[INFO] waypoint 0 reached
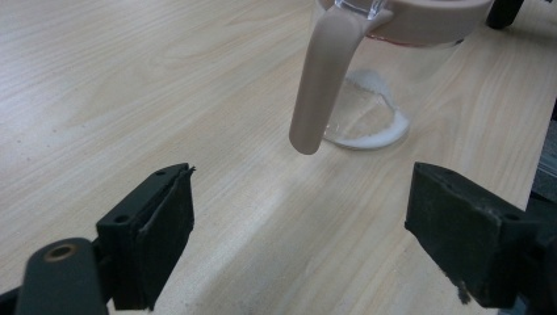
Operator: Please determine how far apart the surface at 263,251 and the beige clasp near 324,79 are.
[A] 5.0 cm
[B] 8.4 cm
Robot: [B]
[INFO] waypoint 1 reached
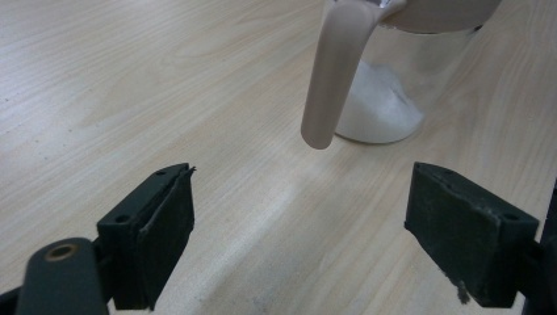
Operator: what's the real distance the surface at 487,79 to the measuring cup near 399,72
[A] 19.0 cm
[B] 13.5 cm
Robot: [B]
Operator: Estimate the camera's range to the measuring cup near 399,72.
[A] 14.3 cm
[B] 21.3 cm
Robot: [A]
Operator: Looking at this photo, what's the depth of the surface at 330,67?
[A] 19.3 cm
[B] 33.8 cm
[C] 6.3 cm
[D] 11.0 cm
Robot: [D]
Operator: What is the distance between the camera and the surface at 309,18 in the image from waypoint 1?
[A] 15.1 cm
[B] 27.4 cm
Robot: [B]
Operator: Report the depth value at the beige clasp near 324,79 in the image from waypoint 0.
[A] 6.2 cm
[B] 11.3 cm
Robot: [B]
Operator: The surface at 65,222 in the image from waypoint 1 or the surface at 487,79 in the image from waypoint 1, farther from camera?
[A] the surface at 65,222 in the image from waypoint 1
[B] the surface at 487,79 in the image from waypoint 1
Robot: [B]
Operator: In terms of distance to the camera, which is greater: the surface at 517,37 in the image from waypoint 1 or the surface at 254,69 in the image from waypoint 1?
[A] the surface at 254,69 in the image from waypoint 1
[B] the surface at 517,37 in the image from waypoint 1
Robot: [B]
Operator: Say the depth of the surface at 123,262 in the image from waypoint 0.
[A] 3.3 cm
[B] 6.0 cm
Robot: [B]
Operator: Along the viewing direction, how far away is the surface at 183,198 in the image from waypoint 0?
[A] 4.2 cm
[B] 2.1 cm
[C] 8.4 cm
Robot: [C]
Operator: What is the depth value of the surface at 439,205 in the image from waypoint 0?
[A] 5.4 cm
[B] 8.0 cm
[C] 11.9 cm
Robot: [B]
